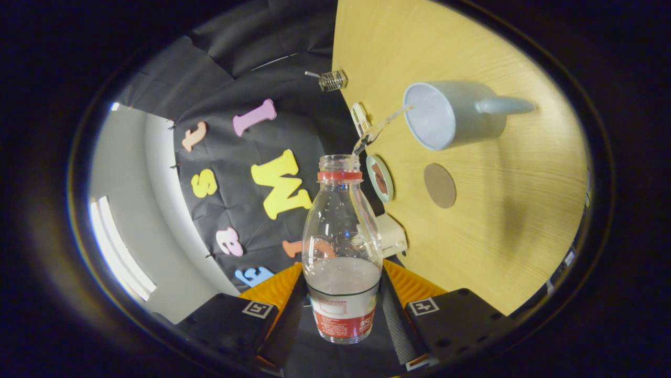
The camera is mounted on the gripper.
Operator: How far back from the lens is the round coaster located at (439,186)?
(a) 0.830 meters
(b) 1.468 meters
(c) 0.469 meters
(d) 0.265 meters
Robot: d
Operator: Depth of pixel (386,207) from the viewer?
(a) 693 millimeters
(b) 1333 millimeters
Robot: a
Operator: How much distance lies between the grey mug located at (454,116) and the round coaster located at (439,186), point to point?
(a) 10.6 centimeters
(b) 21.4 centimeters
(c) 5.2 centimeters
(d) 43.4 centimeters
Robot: b
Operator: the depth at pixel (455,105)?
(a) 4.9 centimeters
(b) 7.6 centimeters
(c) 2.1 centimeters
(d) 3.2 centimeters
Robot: b
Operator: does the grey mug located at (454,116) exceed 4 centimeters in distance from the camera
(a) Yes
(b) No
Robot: a
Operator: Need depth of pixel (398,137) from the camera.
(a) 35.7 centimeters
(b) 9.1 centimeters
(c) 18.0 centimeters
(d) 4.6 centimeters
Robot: a
